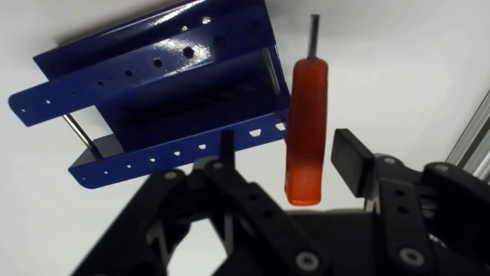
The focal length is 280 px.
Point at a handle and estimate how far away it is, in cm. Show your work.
Pixel: (306, 134)
Endpoints: (286, 130), (325, 133)
Apparent span = √((325 − 286)² + (133 − 130)²) = 39 px
Real span ≈ 2.2 cm
Depth = focal length × real span ÷ apparent span = 280 × 2.2 ÷ 39 = 15.8 cm
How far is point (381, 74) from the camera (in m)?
0.262
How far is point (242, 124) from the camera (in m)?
0.220
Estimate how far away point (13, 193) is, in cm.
36.6
